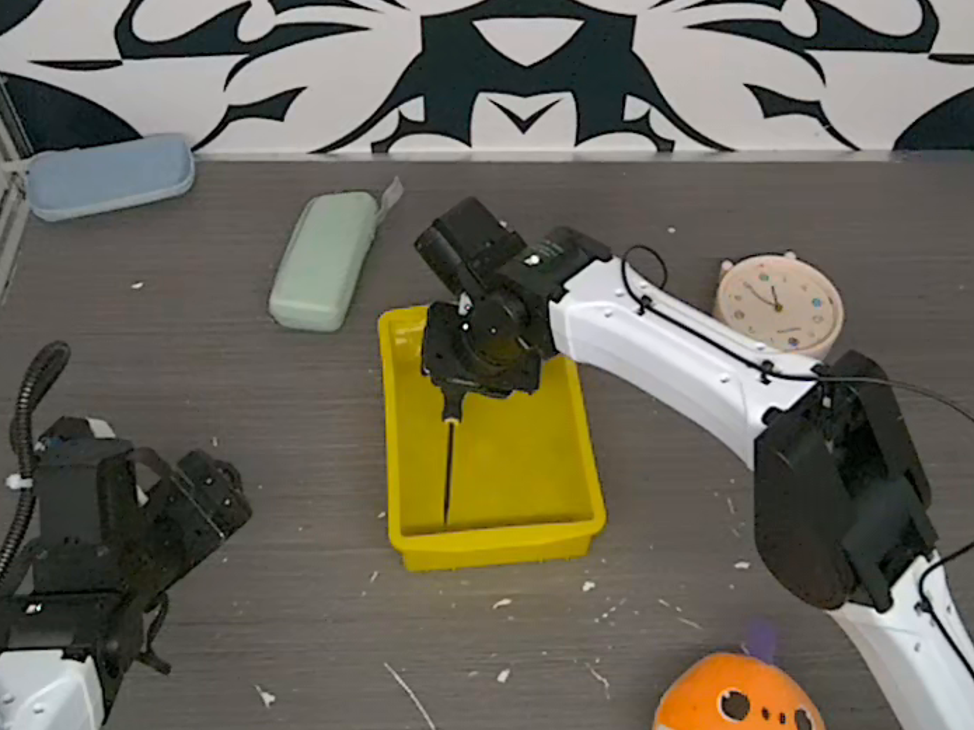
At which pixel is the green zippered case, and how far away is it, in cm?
(320, 273), 108.5 cm
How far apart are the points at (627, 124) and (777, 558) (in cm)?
70.9
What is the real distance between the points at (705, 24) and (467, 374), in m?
0.508
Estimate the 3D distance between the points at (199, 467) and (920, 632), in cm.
50.5
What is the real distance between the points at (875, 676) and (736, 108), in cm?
72.2
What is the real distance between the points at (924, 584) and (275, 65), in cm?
85.5
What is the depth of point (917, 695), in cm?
62.9
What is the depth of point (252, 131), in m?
1.255
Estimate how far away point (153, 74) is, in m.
1.196
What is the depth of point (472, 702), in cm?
85.4
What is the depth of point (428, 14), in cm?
114.1
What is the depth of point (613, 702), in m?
0.852
